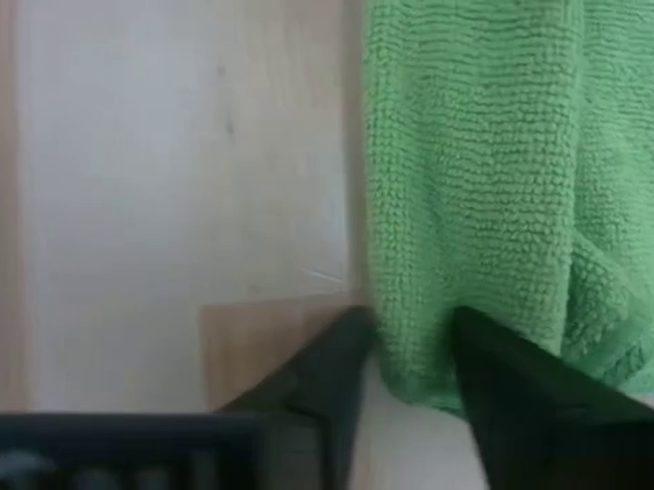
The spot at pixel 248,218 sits 4.1 inches from the camera.
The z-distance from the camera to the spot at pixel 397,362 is 4.3 inches.
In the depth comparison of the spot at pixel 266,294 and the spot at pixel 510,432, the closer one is the spot at pixel 510,432.
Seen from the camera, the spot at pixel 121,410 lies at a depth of 3.9 inches.
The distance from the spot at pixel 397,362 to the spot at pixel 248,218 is 2.0 inches.
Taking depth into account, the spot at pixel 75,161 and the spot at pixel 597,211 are 5.0 inches apart.
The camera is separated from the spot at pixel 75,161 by 3.8 inches.
